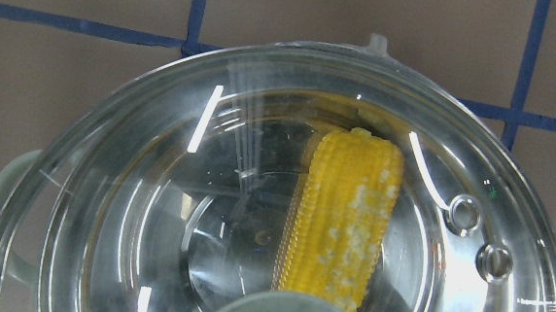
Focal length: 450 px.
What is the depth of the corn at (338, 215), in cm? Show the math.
Actual size ~ 5.0 cm
Endpoints: (299, 201), (385, 232)
Size in pixels = sqrt((385 - 299)**2 + (232 - 201)**2) = 91 px
Depth = focal length * actual size / size in pixels = 450 * 5.0 / 91 = 24.7 cm
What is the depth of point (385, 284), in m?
0.260
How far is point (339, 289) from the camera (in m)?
0.251
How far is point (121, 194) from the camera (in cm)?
21.7
